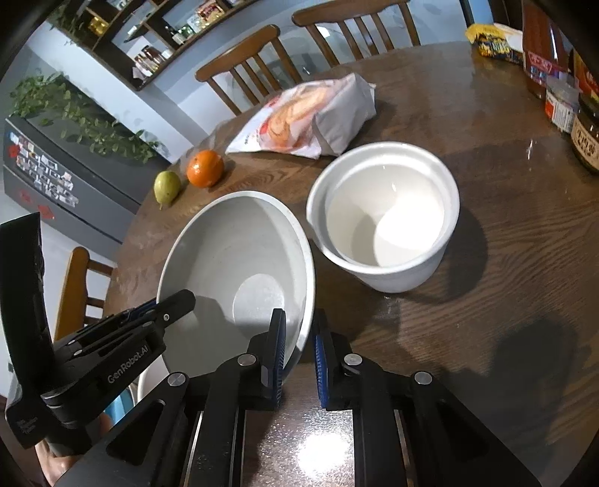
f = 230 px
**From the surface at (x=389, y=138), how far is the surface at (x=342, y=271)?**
approx. 0.152 m

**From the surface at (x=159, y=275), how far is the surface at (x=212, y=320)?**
approx. 0.207 m

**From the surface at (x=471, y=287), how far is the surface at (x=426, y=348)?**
approx. 0.051 m

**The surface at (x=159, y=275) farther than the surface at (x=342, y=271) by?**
approx. 0.145 m

